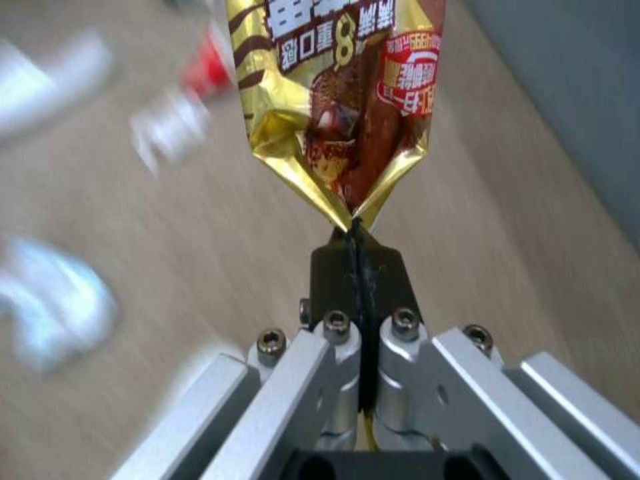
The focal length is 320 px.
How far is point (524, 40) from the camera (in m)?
0.497
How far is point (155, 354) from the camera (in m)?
0.336
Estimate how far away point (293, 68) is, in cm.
11.9
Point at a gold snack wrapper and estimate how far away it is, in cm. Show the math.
Location: (336, 74)
Edges: (244, 115), (431, 115)
Size in the image = 431 − 244 = 187 px
True size ≈ 7.2 cm
Depth = focal length × true size / size in the image = 320 × 7.2 / 187 = 12.3 cm
